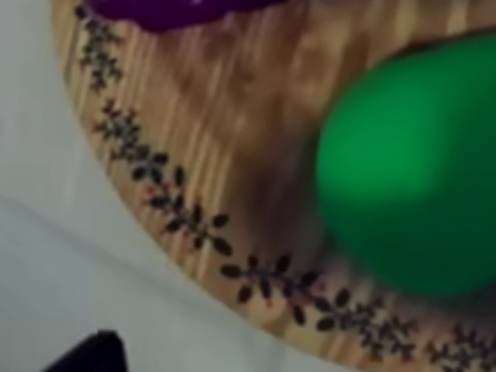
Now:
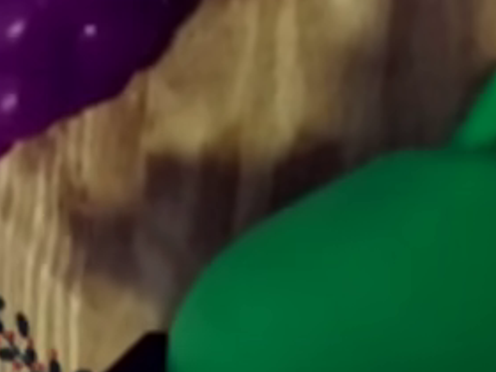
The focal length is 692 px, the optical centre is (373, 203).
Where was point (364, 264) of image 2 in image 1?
[446, 77]
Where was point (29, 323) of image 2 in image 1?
[185, 175]
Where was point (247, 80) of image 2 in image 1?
[379, 2]
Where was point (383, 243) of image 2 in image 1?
[458, 68]
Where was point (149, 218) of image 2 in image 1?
[297, 94]
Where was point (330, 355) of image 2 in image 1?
[421, 121]
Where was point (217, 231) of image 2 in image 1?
hidden
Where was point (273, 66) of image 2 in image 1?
out of view
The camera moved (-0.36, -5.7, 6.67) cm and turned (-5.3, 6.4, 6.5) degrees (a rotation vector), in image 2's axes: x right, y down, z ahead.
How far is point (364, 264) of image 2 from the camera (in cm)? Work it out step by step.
Match in image 1: (446, 77)
Lens distortion: small
Without the rotation = (446, 77) rotated by (5.3, -6.4, -6.5) degrees = (351, 7)
Shift in y = 7 - 264 = -257 px
Pixels from centre = 7 - 203 = -196 px
Depth = (focal length * move down - pixels from centre * move ahead) / shift = (692 * (-5.7) - (-196) * 6.67) / (-257) = (-3944.4 - (-1307.32)) / (-257) = -2637.08 / (-257) = 10.3 cm
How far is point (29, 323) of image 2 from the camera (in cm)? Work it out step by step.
Match in image 1: (185, 175)
Lens distortion: too large to triangulate
Depth by eye ≈ 17.3 cm
